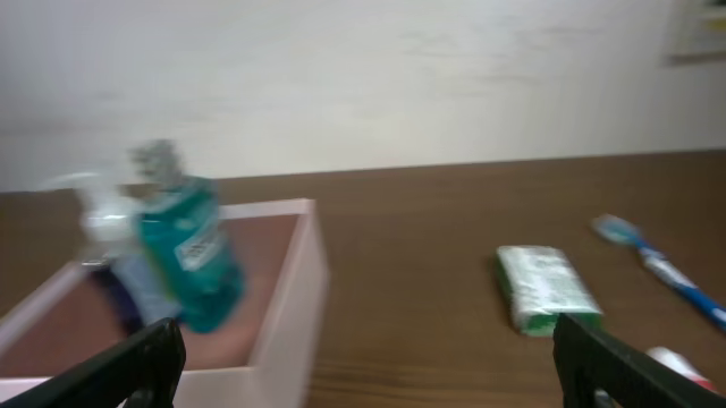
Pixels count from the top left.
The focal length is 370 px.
<question>Tell me the distance between the camera and the surface at (160, 274).
(A) 12 inches (B) 58 inches (C) 27 inches</question>
<answer>(A) 12 inches</answer>
<question>depth of the surface at (389, 347)
(A) 22 inches (B) 12 inches (C) 7 inches</question>
<answer>(B) 12 inches</answer>
<question>Is the surface at (154, 333) more in the foreground than the surface at (39, 391)?
(A) No (B) Yes</question>
<answer>(A) No</answer>
<question>Can you tell how far the surface at (343, 304) is from the camera?
(A) 21 inches (B) 9 inches (C) 14 inches</question>
<answer>(C) 14 inches</answer>
